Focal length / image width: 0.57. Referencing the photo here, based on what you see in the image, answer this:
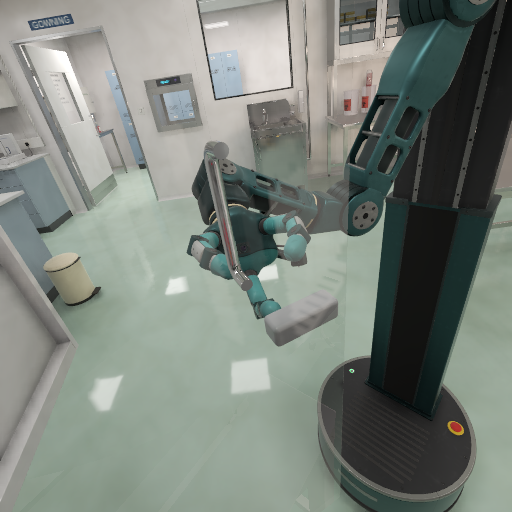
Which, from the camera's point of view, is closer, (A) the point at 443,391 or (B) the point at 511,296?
(A) the point at 443,391

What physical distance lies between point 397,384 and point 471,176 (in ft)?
2.606

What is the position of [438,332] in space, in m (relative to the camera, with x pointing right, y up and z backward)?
(0.544, -0.228, -0.874)

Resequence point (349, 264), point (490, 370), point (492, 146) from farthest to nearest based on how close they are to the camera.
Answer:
point (349, 264), point (490, 370), point (492, 146)

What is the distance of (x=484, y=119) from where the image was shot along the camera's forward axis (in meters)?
0.585

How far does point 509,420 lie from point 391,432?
0.632m

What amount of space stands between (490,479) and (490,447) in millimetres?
125

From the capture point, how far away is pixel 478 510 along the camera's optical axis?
101.7 cm

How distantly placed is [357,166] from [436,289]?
50.3cm

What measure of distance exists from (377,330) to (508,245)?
200.4 centimetres

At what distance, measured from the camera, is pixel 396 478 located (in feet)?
3.022

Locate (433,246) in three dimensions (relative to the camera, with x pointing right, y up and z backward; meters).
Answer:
(0.463, 0.025, -0.765)

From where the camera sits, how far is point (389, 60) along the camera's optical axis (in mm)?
479

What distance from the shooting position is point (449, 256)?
749mm

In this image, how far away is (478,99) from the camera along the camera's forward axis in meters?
0.574

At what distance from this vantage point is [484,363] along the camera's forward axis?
4.840 feet

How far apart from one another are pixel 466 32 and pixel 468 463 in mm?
1164

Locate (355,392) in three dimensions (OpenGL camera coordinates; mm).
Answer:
(400, -549, -1179)

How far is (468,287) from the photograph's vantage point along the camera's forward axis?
756mm

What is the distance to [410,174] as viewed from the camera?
2.382ft

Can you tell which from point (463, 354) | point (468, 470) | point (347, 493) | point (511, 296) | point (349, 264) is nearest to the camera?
point (468, 470)

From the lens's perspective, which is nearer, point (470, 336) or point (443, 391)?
point (443, 391)
